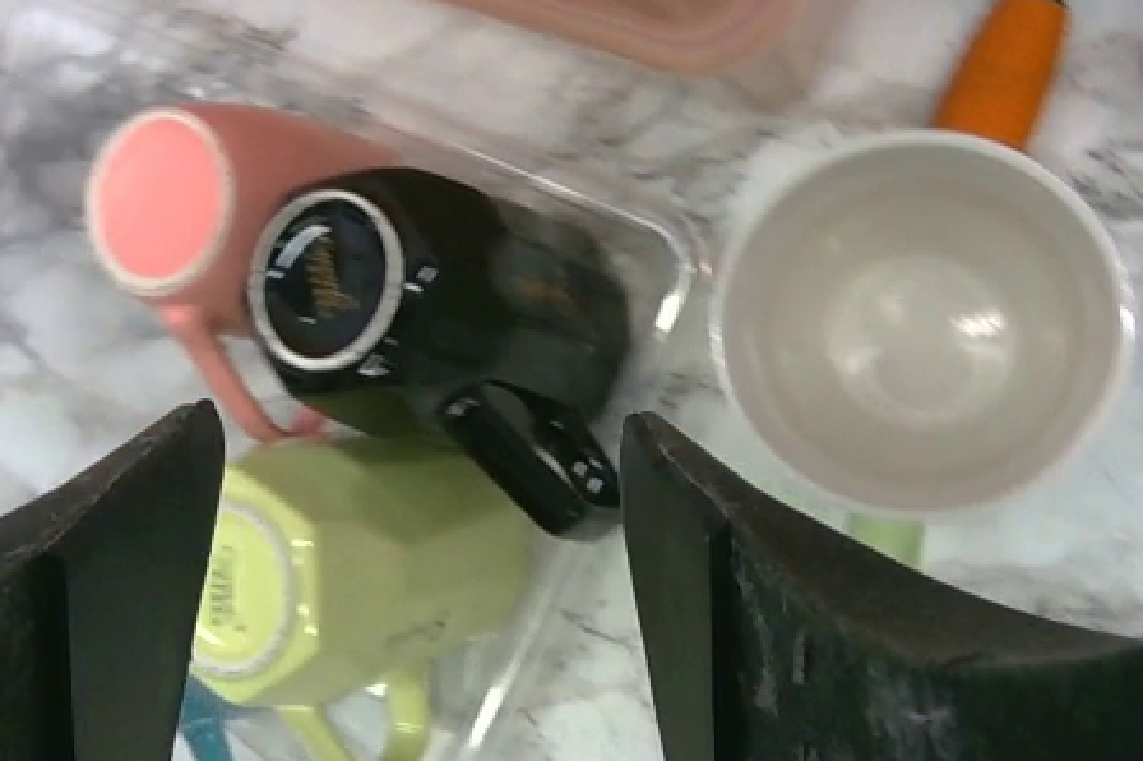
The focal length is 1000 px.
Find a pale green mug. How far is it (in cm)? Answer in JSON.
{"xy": [919, 325], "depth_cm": 29.5}
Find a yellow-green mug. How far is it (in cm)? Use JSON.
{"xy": [358, 580], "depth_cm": 26.6}
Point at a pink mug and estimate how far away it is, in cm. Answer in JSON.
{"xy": [205, 210], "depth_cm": 29.0}
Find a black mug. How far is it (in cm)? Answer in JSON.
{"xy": [447, 312], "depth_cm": 25.0}
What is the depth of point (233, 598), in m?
0.267
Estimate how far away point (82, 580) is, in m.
0.097
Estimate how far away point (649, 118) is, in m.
0.339
